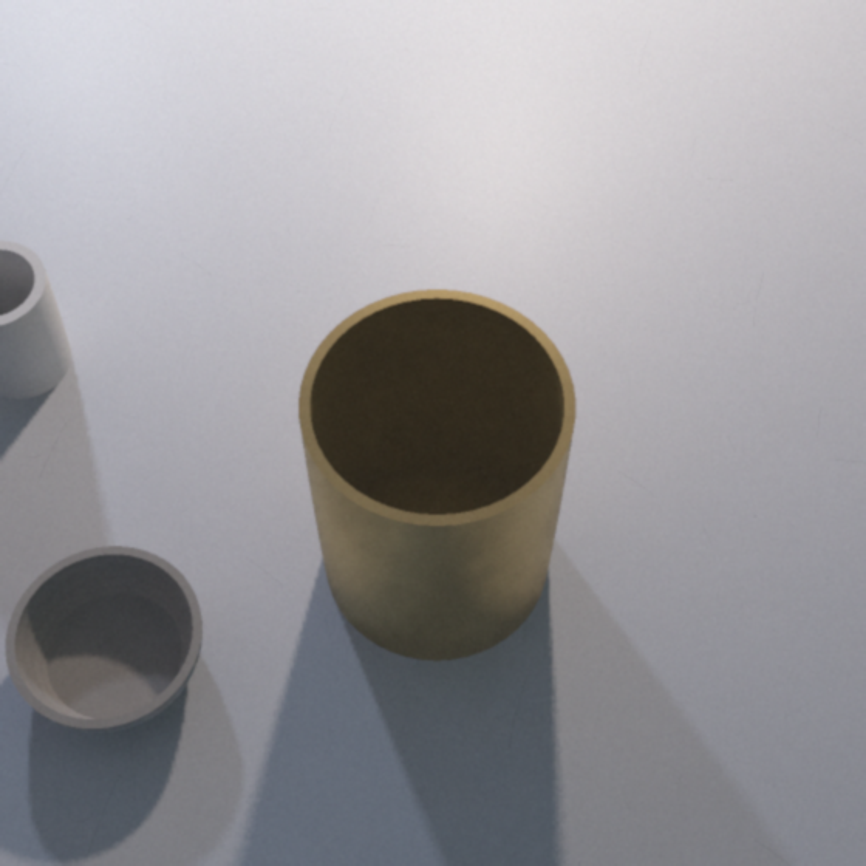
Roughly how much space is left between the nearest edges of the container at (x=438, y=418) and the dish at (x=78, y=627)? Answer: 5 centimetres
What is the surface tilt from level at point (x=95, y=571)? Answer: 73 deg
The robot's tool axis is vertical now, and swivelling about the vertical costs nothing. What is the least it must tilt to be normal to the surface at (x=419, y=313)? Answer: 90 deg
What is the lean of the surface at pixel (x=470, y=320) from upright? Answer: 0 deg
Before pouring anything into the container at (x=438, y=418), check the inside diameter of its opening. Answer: 9 centimetres
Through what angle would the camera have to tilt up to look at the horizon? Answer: 59 deg
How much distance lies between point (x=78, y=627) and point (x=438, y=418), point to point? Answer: 17 centimetres
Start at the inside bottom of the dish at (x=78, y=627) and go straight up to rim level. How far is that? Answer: 2 centimetres
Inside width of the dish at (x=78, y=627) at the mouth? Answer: 7 centimetres
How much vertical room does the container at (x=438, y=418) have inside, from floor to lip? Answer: 12 centimetres
